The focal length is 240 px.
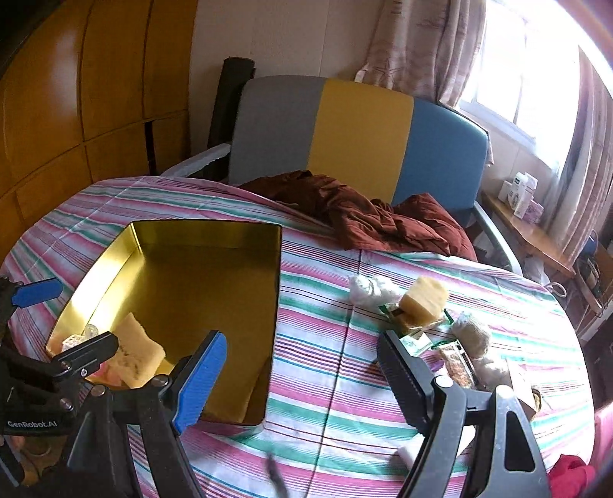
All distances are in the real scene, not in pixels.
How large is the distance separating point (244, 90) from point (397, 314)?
109.7 cm

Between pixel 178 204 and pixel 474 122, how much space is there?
1.185 meters

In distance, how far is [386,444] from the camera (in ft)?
0.547

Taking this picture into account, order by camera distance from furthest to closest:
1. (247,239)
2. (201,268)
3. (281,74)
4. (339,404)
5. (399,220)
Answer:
1. (281,74)
2. (399,220)
3. (247,239)
4. (201,268)
5. (339,404)

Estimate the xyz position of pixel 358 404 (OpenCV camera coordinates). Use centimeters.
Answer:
(5.6, 16.1, 20.4)

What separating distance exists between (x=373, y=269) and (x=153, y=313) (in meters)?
0.345

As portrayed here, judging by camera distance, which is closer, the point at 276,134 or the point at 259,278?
the point at 259,278

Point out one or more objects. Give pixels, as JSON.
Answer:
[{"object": "gold tray", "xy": [272, 305]}]

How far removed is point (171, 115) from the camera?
1.060 meters

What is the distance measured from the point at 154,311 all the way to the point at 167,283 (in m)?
0.053

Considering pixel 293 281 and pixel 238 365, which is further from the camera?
pixel 293 281

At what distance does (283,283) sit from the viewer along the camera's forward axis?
1.085 feet

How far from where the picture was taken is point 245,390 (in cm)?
20.4

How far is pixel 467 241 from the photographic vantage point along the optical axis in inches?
23.71

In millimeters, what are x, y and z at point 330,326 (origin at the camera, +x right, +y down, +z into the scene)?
(31, 96, 282)

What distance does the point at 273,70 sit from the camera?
0.975m

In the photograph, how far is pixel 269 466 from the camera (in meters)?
0.140

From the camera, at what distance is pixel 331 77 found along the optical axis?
0.950 metres
